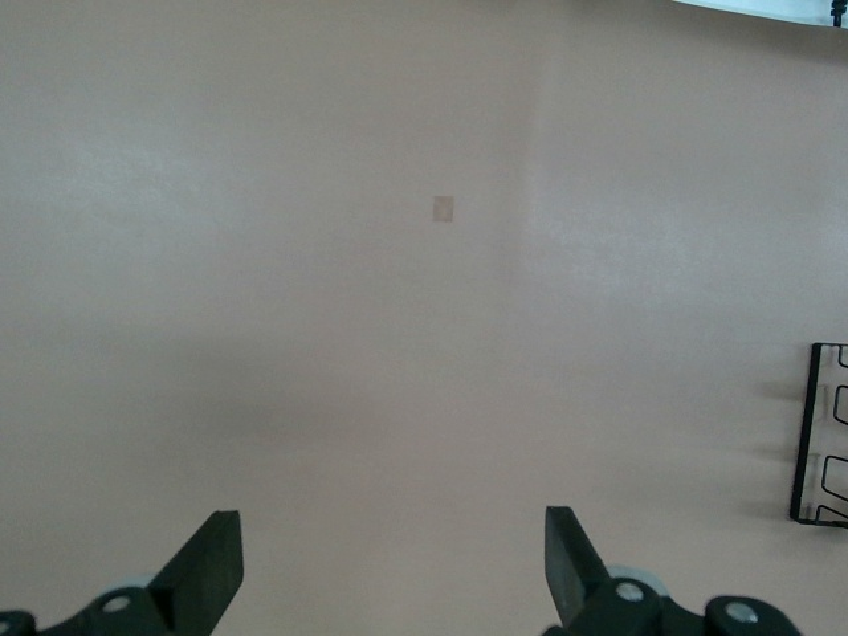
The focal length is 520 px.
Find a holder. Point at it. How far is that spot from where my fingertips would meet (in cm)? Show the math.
Where the fingertips would meet: pixel (395, 517), depth ~ 16.4 cm
Holder: pixel (820, 437), depth ~ 63.0 cm
Forward = object depth - fingertip depth = 63.0 - 16.4 = 46.6 cm
Right of the fingertips ~ 49.7 cm
Down from the fingertips ~ 7.9 cm
Distance = sqrt(forward**2 + right**2 + down**2) = sqrt(46.6**2 + 49.7**2 + 7.9**2) = 68.6 cm
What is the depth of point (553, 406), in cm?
62.8
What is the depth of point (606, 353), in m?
0.623
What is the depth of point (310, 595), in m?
0.644
